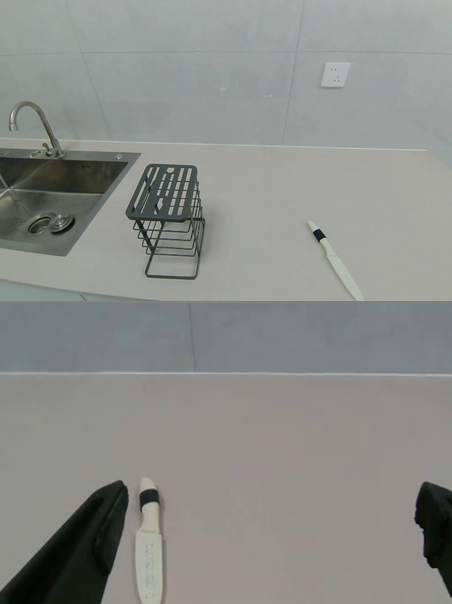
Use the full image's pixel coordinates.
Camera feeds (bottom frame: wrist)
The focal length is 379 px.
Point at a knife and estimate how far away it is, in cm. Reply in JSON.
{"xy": [149, 551], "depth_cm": 37.0}
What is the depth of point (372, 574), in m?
0.354
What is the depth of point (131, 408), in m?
0.614
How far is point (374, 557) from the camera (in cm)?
36.7
